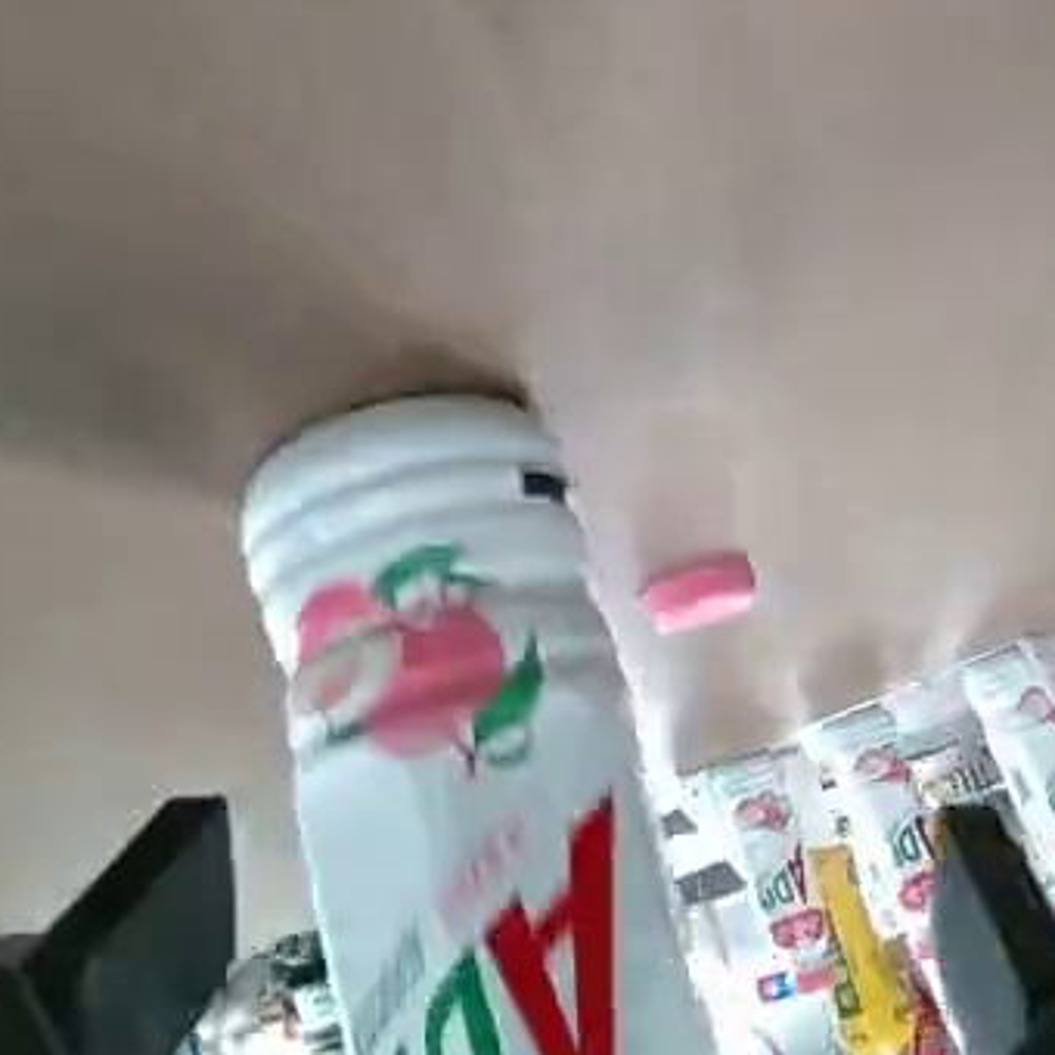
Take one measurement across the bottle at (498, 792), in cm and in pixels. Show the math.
Actual span: about 5.8 cm
Edge pixels: (303, 843), (636, 757)
Span in pixels = sqrt((636 - 303)^2 + (843 - 757)^2) = 344 px
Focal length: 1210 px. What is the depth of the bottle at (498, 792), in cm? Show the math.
Depth = focal length * actual span / span in pixels = 1210 * 5.8 / 344 = 20.4 cm
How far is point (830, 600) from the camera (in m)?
0.529
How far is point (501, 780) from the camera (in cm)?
19.8
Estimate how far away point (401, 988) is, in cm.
18.5
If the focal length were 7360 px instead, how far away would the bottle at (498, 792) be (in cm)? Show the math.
Depth = focal length * actual span / span in pixels = 7360 * 5.8 / 344 = 124.1 cm
